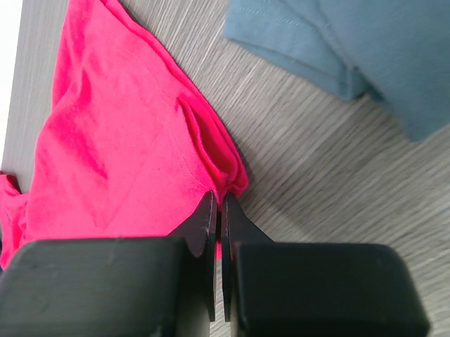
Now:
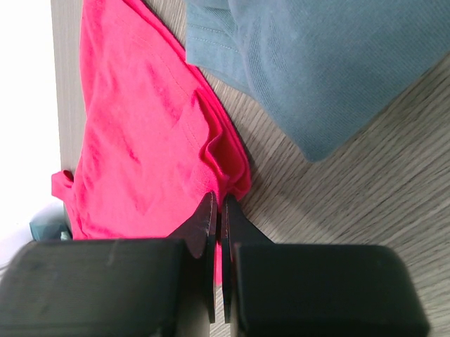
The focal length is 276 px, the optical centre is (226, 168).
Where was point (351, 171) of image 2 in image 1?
[427, 163]
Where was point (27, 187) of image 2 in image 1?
out of view
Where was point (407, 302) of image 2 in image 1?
on the gripper
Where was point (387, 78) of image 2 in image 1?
out of view
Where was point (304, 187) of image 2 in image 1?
[359, 182]
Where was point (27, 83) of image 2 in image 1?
out of view
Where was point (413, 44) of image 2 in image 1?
out of view
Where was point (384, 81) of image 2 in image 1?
out of view
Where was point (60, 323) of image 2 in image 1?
on the gripper
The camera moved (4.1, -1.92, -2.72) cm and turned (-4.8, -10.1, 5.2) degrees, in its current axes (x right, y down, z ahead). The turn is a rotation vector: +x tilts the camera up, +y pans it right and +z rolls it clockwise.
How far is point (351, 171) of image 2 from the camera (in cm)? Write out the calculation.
Same point in image 1: (427, 163)
Lens distortion: small
Corrected for the turn = (427, 163) rotated by (4.8, 10.1, -5.2) degrees = (513, 113)
Disparity in x = 513 − 351 = 162 px
Pixels from centre = 513 − 226 = 287 px
Depth = (focal length × move right − pixels from centre × move ahead) ÷ disparity = (276 × 4.1 − 287 × (-2.72)) ÷ 162 = (1131.6 − (-780.64)) ÷ 162 = 1912.24 ÷ 162 = 11.8 cm
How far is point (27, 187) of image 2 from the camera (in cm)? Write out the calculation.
Same point in image 1: out of view, so can't triangulate
Depth ≈ 64.2 cm
